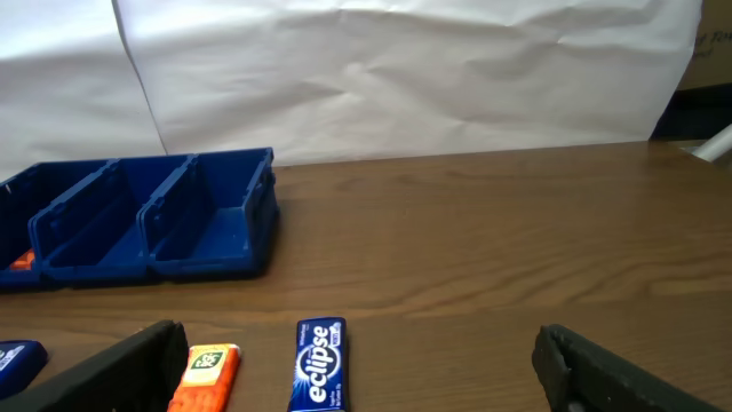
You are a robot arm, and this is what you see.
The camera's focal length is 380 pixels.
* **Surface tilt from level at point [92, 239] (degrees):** 87
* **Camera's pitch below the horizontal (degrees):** 30
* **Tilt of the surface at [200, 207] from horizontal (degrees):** 88
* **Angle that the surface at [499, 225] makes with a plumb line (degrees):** 90
